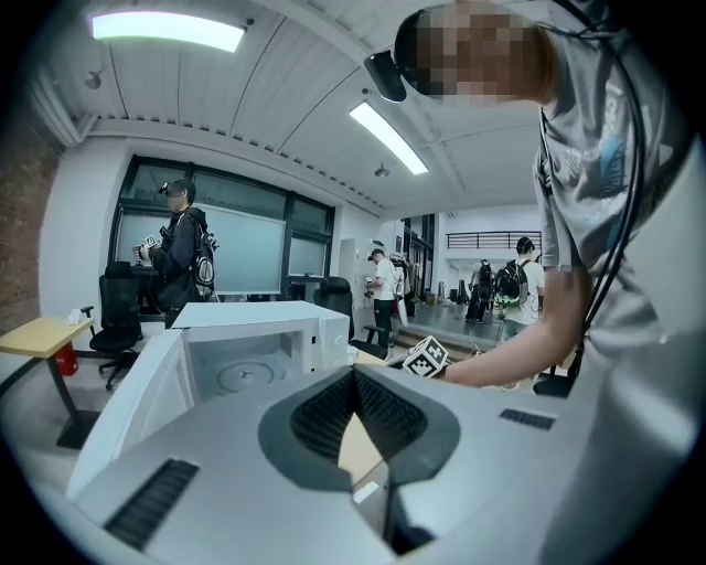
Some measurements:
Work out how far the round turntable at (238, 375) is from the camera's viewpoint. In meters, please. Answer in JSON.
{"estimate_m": 0.41}
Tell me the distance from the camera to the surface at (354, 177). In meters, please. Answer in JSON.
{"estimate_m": 2.70}
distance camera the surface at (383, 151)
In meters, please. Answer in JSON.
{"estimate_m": 1.98}
